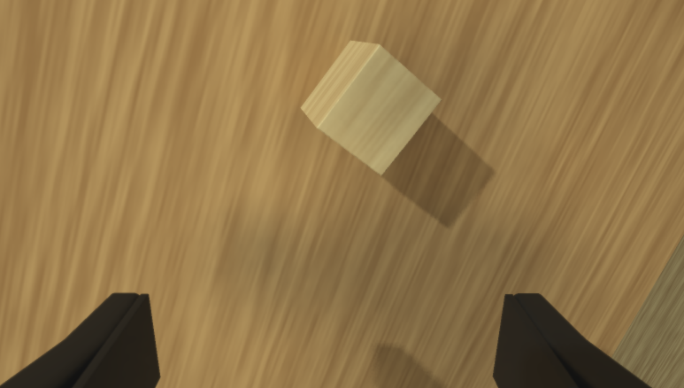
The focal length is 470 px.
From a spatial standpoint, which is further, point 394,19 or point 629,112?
point 629,112

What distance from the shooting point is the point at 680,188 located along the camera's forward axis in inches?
9.11

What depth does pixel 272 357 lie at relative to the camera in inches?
8.39

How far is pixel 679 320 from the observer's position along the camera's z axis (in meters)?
1.175

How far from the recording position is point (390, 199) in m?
0.199

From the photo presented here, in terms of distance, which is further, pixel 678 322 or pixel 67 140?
pixel 678 322

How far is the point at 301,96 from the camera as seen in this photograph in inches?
6.95

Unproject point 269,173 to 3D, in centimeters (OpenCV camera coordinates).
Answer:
(-2.9, -0.8, 18.4)

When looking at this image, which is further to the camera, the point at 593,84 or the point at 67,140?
the point at 593,84

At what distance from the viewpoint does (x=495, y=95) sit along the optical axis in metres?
0.194

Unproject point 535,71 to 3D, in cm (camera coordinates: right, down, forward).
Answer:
(8.0, -5.1, 19.4)

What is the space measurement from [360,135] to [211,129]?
0.201 ft

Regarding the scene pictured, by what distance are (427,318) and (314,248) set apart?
0.228 feet

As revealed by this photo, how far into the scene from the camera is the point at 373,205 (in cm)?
19.9

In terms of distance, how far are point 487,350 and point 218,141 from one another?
0.559 feet

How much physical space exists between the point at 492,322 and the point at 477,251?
0.143ft

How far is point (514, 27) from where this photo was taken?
186 mm

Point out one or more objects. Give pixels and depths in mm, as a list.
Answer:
- block (370, 104): 144 mm
